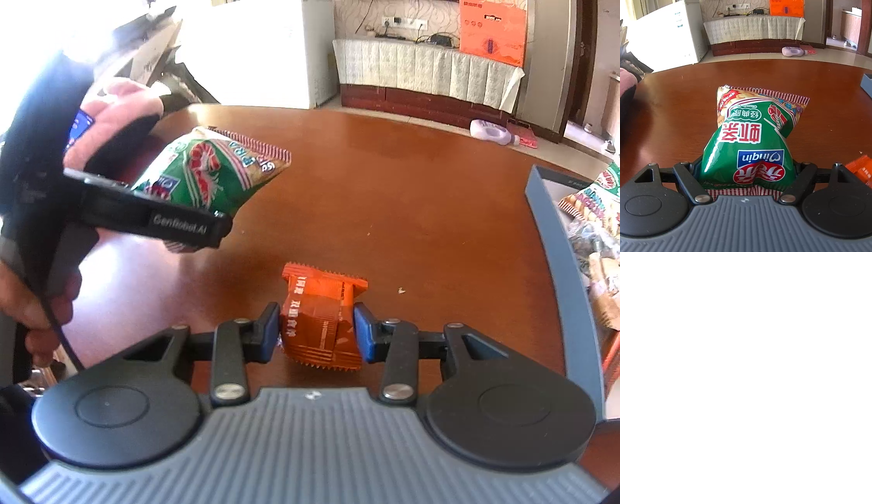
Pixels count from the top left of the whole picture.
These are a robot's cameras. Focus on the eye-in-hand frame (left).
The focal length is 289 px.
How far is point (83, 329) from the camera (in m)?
0.200
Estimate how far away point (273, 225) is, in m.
0.289
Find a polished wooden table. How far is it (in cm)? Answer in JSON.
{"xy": [426, 217], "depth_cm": 28.1}
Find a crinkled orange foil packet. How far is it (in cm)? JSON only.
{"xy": [320, 314], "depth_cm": 12.6}
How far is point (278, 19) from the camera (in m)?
1.392
